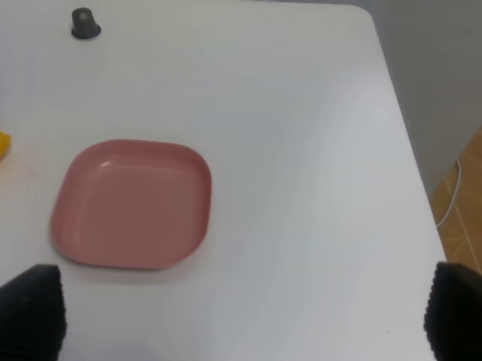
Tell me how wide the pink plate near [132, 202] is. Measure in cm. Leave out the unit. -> 13.5
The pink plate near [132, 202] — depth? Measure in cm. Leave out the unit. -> 42.9
